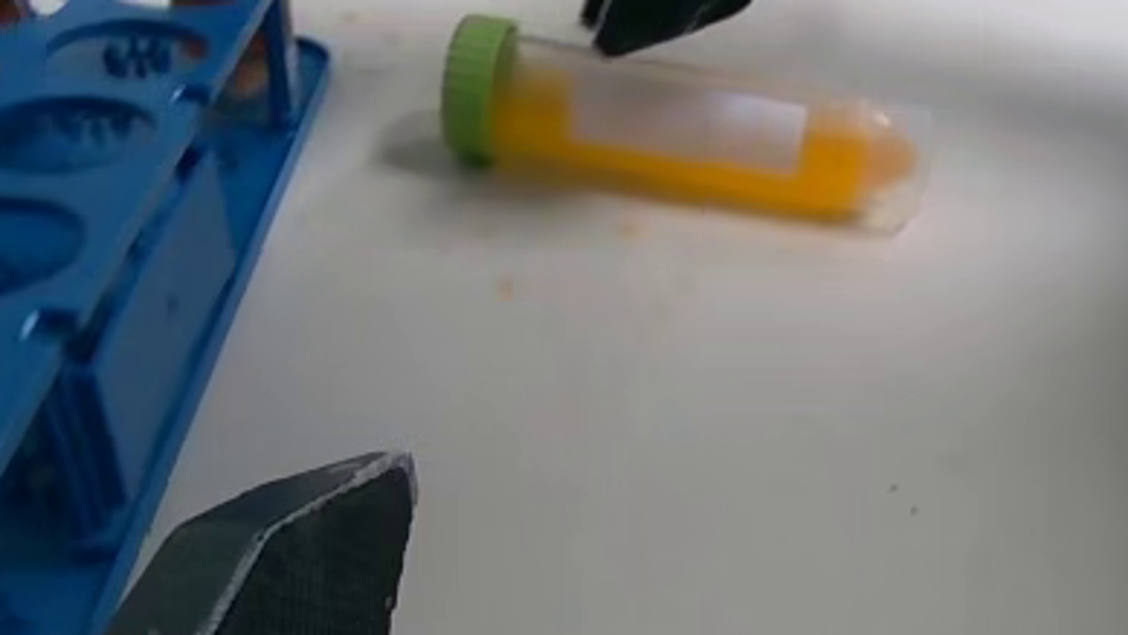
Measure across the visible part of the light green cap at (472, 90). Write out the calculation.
Physical size ≈ 3.4 cm
Edge pixels: (458, 157), (489, 15)
Size in pixels = √((489 − 458)² + (157 − 15)²) = 145 px
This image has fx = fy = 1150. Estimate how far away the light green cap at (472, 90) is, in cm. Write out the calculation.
Distance from the camera = focal length × physical size ÷ size in pixels = 1150 × 3.4 ÷ 145 = 27.0 cm
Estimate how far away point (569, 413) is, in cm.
21.3
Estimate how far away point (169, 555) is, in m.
0.073
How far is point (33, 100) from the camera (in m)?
0.194
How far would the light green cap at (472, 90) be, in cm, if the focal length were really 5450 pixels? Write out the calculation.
Distance from the camera = focal length × physical size ÷ size in pixels = 5450 × 3.4 ÷ 145 = 127.8 cm
